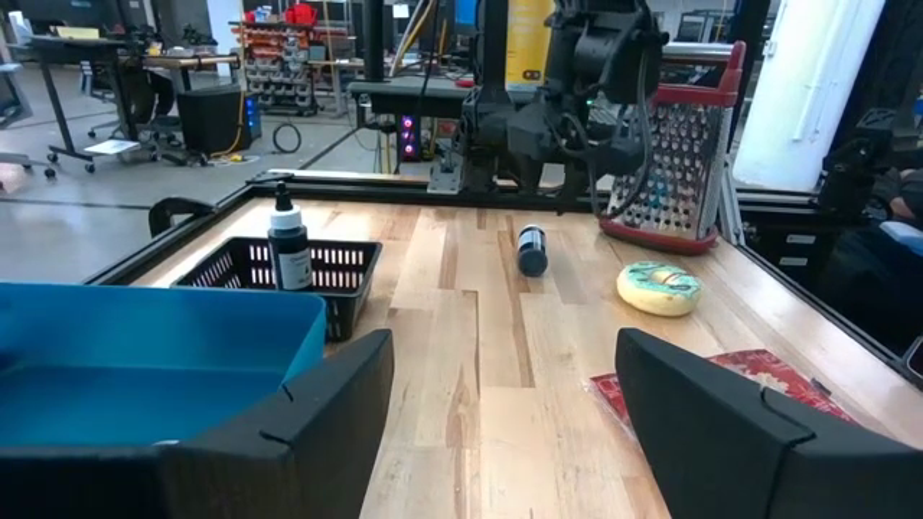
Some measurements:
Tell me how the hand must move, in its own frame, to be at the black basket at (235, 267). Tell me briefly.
You'd move 0.238 m left, 0.104 m down and 0.334 m forward.
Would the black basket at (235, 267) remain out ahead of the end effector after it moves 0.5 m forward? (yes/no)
No
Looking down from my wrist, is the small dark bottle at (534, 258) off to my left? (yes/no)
No
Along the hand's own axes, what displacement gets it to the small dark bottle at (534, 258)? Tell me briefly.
It's 0.067 m right, 0.121 m down and 0.409 m forward.
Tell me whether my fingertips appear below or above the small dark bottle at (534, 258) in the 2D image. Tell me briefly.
The fingertips appear below the small dark bottle at (534, 258) in the 2D image.
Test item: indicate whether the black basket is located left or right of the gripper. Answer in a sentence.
In this image, the black basket sits on the gripper's left.
